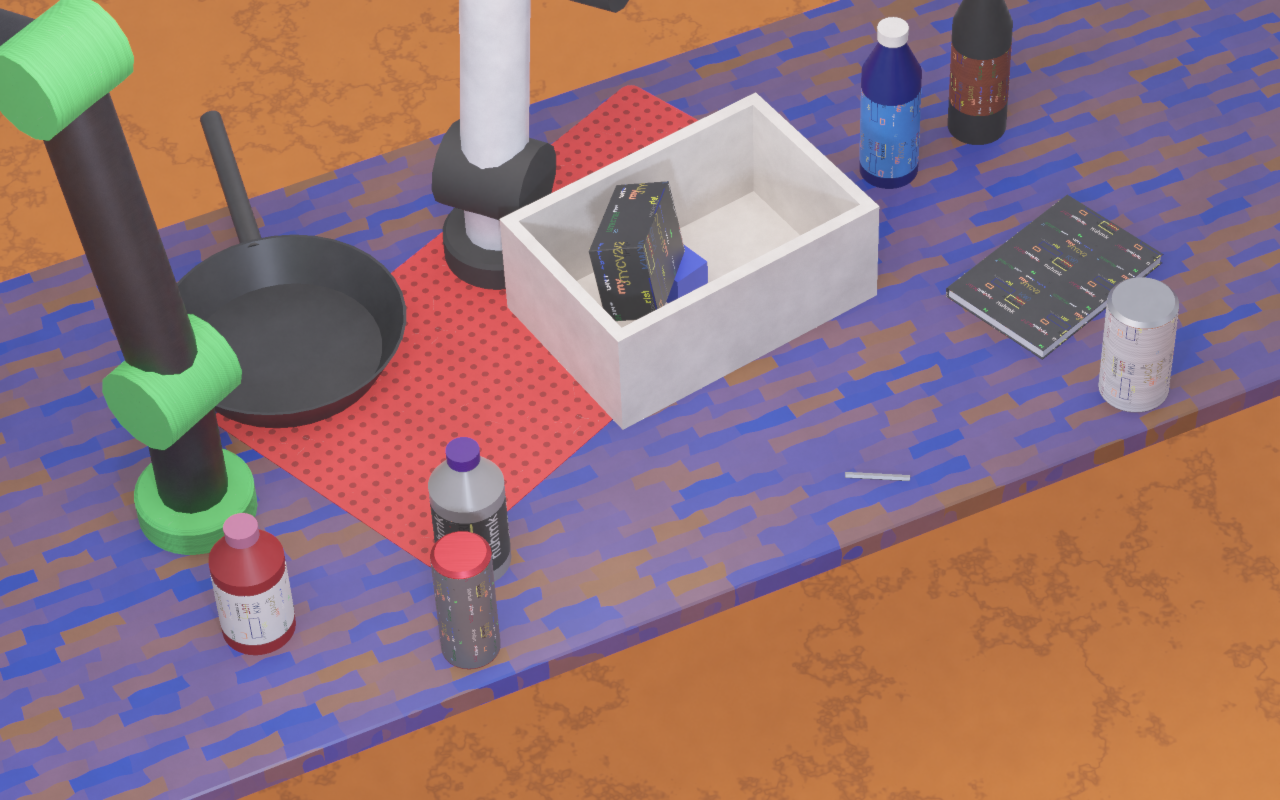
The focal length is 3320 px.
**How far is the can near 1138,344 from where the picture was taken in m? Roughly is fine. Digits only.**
3.1

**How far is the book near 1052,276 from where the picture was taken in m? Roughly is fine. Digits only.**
3.2

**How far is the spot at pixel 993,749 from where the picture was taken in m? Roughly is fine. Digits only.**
3.6

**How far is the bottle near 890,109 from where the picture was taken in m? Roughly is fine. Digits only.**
3.3

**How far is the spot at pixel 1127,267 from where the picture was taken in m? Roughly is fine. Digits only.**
3.2

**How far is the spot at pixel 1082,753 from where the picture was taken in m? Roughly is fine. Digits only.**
3.6

